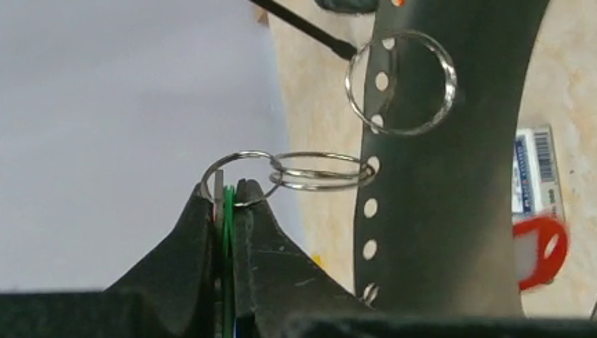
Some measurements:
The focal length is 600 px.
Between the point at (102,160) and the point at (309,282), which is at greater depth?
point at (102,160)

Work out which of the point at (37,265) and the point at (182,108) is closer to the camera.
point at (37,265)

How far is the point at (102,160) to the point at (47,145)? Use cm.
7.2

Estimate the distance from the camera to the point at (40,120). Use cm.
73.7

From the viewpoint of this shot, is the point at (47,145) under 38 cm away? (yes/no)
No

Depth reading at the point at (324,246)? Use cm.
74.0

